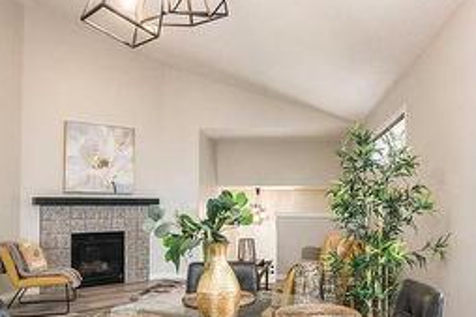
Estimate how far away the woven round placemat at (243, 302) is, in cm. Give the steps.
Opposite edges: (182, 301), (255, 298)
Actual size ≈ 38.2 cm
Size in pixels = √((255 − 182)² + (301 − 298)²) = 73 px
Focal length ≈ 430 px
Distance = focal length × actual size / size in pixels = 430 × 38.2 / 73 = 225.0 cm
